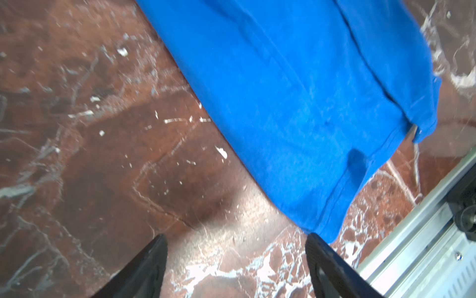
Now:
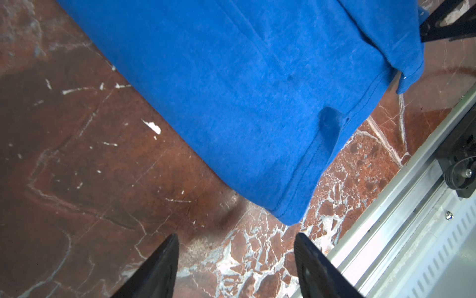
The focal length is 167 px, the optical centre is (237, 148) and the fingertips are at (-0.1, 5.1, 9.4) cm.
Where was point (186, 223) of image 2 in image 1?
[237, 232]
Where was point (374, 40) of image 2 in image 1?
[395, 99]
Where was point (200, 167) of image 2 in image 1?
[253, 188]
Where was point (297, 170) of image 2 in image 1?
[330, 199]
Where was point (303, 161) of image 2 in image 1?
[334, 192]
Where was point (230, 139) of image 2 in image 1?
[280, 168]
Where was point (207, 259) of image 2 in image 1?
[250, 265]
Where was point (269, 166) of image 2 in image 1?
[307, 193]
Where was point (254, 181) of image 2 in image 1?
[295, 204]
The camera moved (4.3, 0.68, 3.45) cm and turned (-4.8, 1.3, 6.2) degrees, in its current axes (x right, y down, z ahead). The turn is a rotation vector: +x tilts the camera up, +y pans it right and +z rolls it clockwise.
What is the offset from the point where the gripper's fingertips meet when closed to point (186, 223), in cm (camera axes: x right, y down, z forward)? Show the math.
In image 1: (237, 232)
Lens distortion: small
Without the rotation = (237, 232) rotated by (4.8, -1.3, -6.2) degrees = (241, 215)
Shift in x = 241 − 186 = 55 px
Pixels from centre = 241 − 237 = 4 px
Depth = (focal length × move right − pixels from centre × move ahead) / shift = (167 × 4.3 − 4 × 3.45) / 55 = (718.1 − 13.8) / 55 = 704.3 / 55 = 12.8 cm
Right of the camera ≈ -3.9 cm
Down from the camera ≈ 5.4 cm
From the fingertips = (right, down, depth) − fingertips = (-3.9, 5.4, 12.8) − (-0.1, 5.1, 9.4) = (-3.8, 0.3, 3.4) cm
Is that point where the fingertips would close? no
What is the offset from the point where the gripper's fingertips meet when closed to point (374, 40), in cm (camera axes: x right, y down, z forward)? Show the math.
In image 1: (395, 99)
Lens distortion: small, but non-square pixels can throw off triangulation
Depth by eye ≈ 16.2 cm
Right of the camera ≈ 13.4 cm
Down from the camera ≈ -9.8 cm
From the fingertips = (right, down, depth) − fingertips = (13.4, -9.8, 16.2) − (-0.1, 5.1, 9.4) = (13.5, -14.9, 6.8) cm
Is that point where the fingertips would close? no
